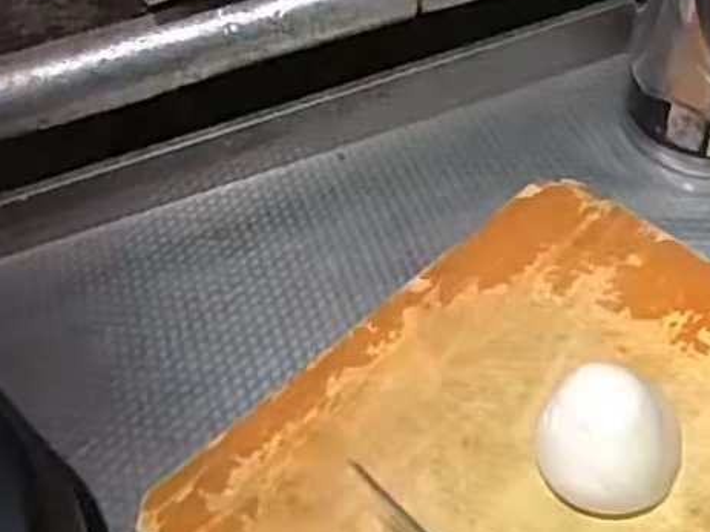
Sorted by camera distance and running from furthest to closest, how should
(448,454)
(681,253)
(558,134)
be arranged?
1. (558,134)
2. (681,253)
3. (448,454)

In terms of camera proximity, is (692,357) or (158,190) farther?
(158,190)

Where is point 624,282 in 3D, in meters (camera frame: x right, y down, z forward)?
(0.200, 0.012, 0.625)

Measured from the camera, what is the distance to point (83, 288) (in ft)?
2.34

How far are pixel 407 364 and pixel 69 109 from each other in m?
0.33

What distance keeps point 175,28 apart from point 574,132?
34.9cm

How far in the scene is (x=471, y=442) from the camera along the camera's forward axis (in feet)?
1.88

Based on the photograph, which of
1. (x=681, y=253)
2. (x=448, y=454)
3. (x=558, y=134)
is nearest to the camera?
(x=448, y=454)

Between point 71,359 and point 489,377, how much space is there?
0.32m

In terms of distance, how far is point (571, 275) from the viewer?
0.64 metres

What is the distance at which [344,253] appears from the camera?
697 millimetres

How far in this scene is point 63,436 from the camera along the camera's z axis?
0.63 m

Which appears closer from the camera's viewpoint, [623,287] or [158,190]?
[623,287]

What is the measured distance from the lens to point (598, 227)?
65.8 centimetres

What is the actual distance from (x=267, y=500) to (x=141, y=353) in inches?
6.51

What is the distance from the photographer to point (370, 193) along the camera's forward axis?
0.73m

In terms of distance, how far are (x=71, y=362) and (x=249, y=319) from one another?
135 mm

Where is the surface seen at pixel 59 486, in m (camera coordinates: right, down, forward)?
(-0.163, 0.122, 0.496)

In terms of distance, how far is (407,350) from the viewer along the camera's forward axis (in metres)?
0.62

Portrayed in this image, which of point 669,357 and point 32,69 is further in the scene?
point 32,69

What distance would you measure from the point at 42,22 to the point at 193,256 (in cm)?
23.5

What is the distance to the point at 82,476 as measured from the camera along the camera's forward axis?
604 mm

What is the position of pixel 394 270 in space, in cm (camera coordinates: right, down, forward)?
(3.2, 0.3, 67.5)
